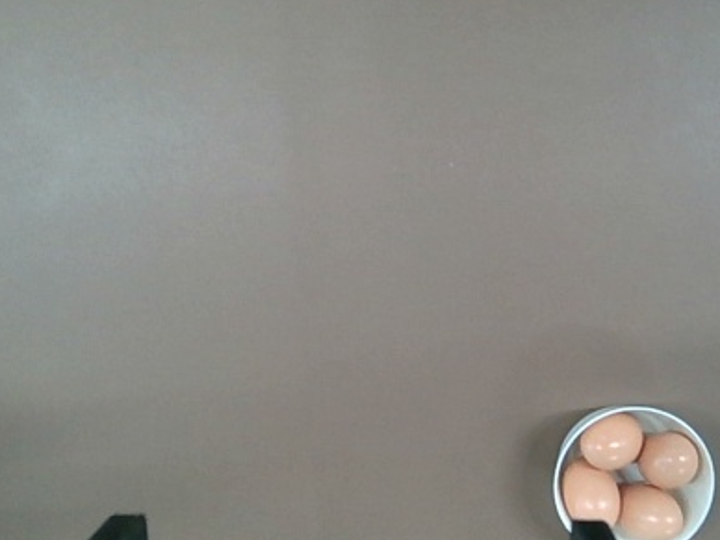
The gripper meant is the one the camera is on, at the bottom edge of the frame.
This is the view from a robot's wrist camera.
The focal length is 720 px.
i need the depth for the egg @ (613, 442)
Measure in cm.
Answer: 52.0 centimeters or so.
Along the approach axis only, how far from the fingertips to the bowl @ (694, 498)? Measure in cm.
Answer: I'd say 35.2 centimeters.
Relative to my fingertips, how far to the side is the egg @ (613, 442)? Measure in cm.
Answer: Around 16.0 centimeters to the right.
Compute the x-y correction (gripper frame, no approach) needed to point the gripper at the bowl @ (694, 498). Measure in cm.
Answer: The gripper should go 22.5 centimeters to the right and 15.0 centimeters down.
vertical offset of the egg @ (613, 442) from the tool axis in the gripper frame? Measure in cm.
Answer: In the gripper frame, the vertical correction needed to align with the egg @ (613, 442) is 10.3 centimeters down.
